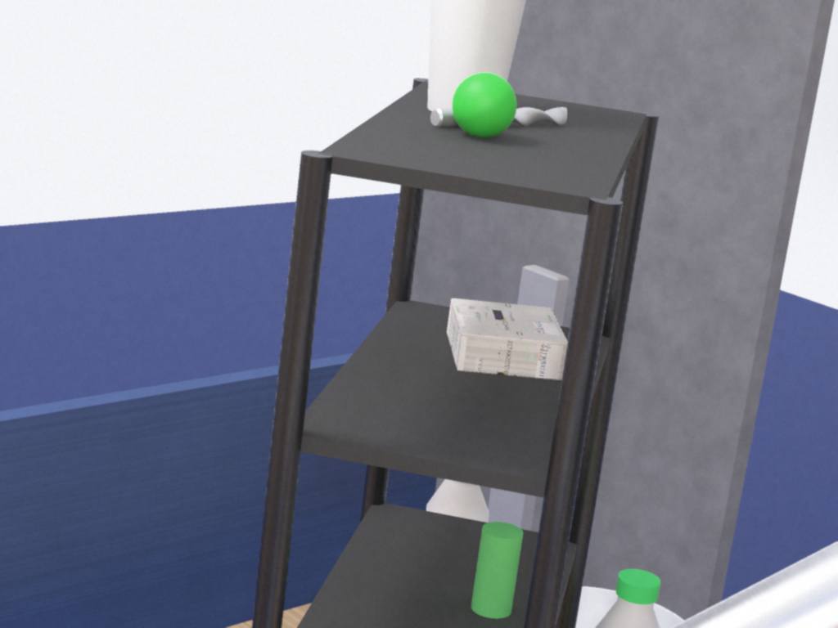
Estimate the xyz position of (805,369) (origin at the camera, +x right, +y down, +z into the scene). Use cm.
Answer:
(123.8, 17.7, 550.4)

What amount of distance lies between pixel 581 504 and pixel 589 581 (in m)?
2.15

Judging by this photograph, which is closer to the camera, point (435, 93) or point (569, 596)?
point (435, 93)

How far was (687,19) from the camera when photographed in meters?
3.08

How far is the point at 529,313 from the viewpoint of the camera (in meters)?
1.21

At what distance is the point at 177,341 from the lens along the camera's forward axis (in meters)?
5.00

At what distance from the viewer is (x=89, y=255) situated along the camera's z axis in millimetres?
5758

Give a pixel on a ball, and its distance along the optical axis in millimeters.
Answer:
(484, 105), 1035 millimeters

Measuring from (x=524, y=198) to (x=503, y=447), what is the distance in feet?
0.54

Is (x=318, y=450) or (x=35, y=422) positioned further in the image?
(x=35, y=422)

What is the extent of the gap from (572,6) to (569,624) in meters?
2.12

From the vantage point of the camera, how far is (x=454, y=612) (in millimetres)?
1177

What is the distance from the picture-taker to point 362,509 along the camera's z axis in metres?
1.34

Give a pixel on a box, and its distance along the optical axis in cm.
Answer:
(506, 339), 114.4 cm

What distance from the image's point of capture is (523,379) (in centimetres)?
114.9

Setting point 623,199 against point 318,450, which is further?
point 623,199

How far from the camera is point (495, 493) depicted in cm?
332.0

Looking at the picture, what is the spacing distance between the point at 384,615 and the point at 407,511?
18.1 centimetres

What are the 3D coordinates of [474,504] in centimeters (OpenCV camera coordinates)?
(4.8, 16.7, 150.5)
